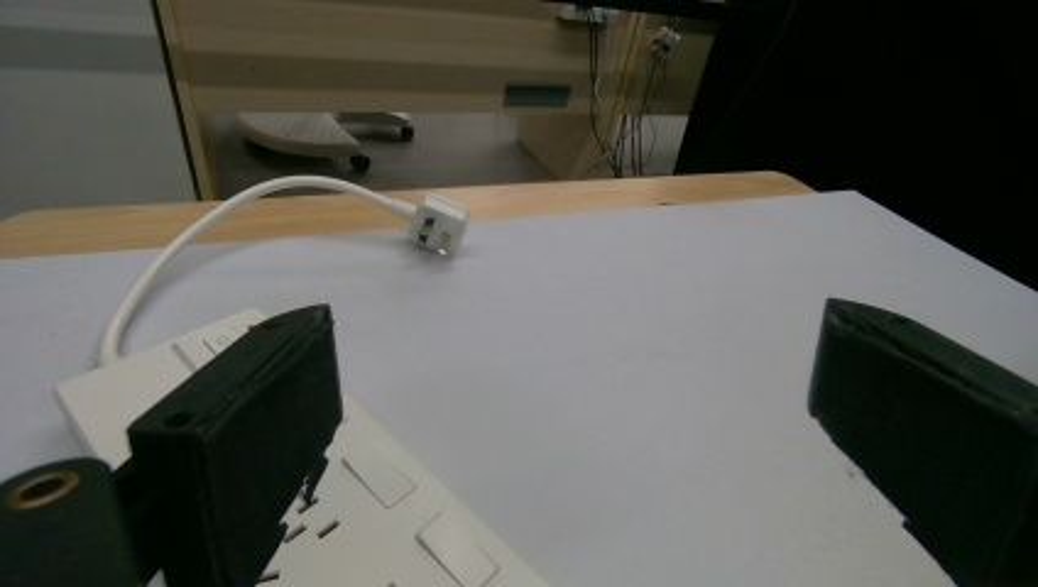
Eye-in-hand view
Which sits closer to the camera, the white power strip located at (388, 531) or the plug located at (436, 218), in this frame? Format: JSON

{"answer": "white power strip"}

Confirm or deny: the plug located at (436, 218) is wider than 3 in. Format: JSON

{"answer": false}

